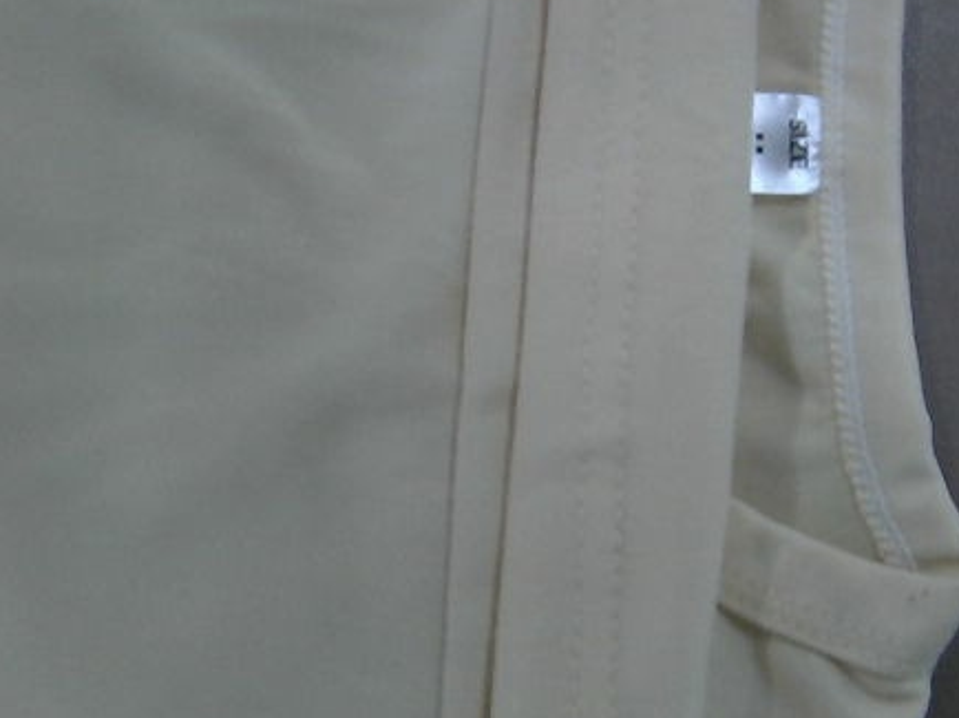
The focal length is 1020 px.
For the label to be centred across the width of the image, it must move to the left.
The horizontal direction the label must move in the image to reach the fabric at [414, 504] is left.
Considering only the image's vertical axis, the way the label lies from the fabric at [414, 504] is up.
